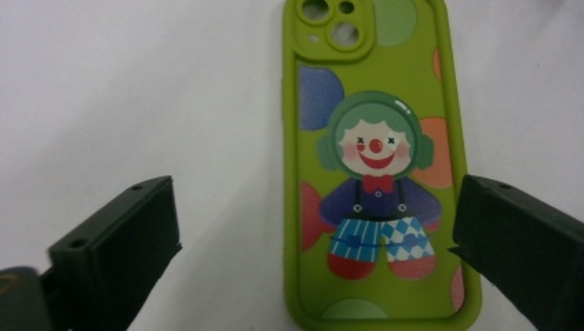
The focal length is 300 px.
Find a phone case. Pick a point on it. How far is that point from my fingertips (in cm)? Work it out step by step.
Where the fingertips would meet: at (317, 185), depth ≈ 11.4 cm
Phone case: at (376, 276), depth ≈ 11.6 cm
Ahead = object depth - fingertip depth = 11.6 - 11.4 = 0.2 cm
Right of the fingertips ≈ 2.3 cm
Down from the fingertips ≈ 3.6 cm
Straight-line distance = √(ahead² + right² + down²) = √(0.2² + 2.3² + 3.6²) = 4.3 cm
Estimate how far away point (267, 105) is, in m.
0.141
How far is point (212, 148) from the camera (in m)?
0.137
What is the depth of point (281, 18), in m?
0.141
